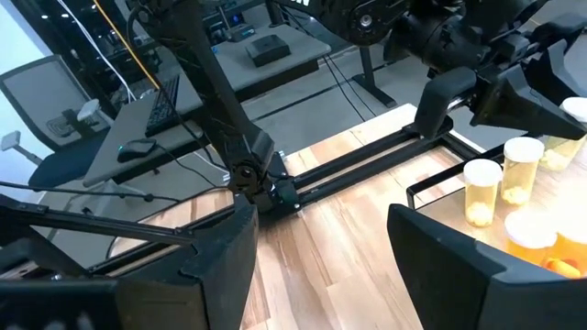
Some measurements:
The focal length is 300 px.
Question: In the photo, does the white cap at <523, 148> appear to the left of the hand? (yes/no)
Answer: No.

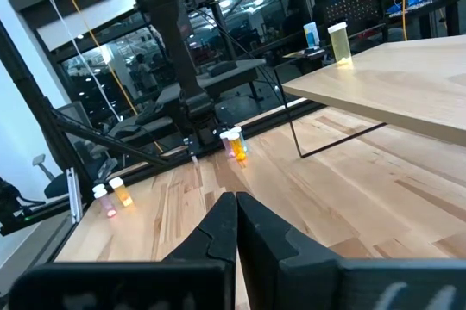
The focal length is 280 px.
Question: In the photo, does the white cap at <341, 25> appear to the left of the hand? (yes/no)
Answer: No.

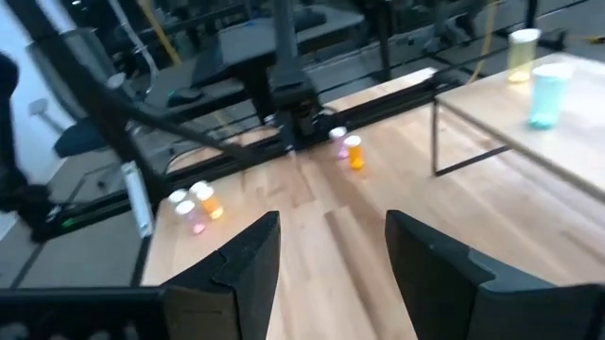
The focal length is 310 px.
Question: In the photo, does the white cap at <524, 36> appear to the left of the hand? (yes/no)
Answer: No.

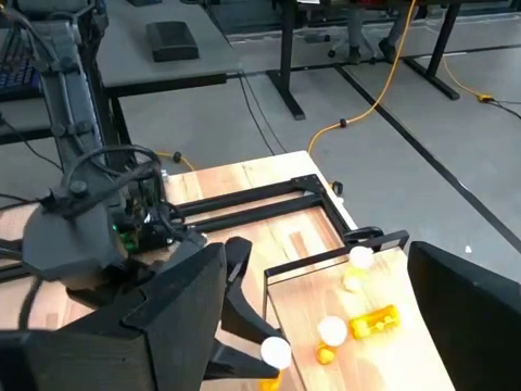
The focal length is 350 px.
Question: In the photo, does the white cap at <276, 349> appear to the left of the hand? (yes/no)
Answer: Yes.

